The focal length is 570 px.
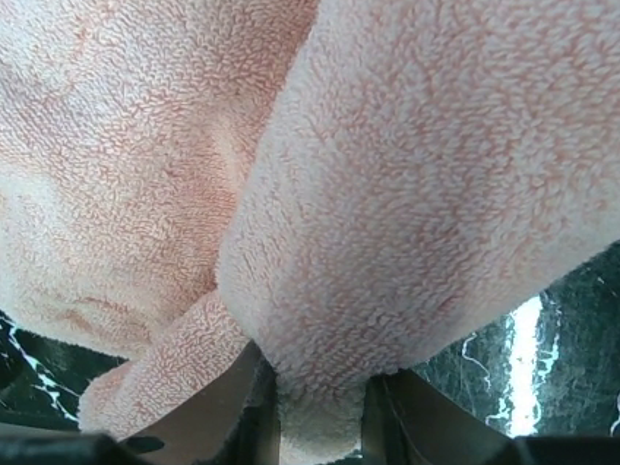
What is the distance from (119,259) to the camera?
6.96 inches

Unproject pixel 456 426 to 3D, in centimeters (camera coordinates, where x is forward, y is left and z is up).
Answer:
(7.9, -2.1, -2.7)

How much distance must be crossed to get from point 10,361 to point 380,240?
0.25 m

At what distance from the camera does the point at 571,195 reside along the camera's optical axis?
0.302 ft

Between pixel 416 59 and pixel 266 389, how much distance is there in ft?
0.20

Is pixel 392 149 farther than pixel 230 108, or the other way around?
pixel 230 108

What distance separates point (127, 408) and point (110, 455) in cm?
13.1

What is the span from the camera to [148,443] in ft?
0.23

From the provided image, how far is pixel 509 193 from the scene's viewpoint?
0.305ft

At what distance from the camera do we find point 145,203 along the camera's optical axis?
0.549 feet

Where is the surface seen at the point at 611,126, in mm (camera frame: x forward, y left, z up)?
(85, -46, 16)

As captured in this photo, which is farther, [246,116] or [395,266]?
[246,116]

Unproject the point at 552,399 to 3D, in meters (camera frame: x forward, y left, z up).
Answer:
(0.196, -0.085, -0.059)

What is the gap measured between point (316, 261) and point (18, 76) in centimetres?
10.6

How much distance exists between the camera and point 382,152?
95 mm

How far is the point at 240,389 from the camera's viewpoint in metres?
0.10

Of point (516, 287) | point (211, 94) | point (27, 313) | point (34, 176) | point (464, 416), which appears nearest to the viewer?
point (464, 416)

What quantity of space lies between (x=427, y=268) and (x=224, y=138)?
0.08 metres

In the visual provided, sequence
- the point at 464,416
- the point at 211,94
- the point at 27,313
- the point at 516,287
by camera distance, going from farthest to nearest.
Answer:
the point at 27,313, the point at 211,94, the point at 516,287, the point at 464,416

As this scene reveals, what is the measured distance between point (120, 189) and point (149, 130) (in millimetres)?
21

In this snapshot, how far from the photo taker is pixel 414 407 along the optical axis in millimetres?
88

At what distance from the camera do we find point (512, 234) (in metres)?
0.10

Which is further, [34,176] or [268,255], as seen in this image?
[34,176]
